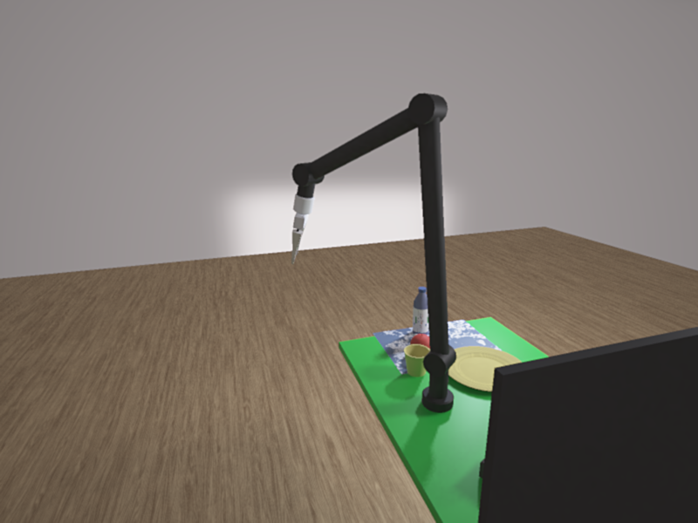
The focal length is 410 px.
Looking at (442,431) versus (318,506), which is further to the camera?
(318,506)

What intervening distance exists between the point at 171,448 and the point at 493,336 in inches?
70.92

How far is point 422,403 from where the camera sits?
1180mm

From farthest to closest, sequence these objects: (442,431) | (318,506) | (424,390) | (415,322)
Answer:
(318,506) > (415,322) > (424,390) > (442,431)

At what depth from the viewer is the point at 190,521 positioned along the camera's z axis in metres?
1.795

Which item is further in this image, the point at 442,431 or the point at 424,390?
the point at 424,390

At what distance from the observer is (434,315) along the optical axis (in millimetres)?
1092

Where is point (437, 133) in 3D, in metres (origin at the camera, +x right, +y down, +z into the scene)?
(0.212, -0.306, 0.977)

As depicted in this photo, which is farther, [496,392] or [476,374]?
[476,374]

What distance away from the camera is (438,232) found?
103.2 centimetres

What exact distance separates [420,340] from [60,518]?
1810 millimetres

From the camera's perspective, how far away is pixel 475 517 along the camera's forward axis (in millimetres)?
842

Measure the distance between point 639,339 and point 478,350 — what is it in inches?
32.03

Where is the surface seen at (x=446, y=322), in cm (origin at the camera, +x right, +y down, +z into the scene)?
(26.2, 16.6, 110.0)

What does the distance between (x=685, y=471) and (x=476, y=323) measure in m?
0.915

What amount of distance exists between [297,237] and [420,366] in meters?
0.565

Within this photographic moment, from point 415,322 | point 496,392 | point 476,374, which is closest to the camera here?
point 496,392

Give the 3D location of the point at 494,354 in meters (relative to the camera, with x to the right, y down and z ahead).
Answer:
(0.507, 0.325, 1.426)

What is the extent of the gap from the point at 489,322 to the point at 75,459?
7.281ft

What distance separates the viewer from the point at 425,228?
104.4cm

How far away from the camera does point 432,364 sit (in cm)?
112.2

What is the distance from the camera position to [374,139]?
1062mm

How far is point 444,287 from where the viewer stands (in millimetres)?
1074
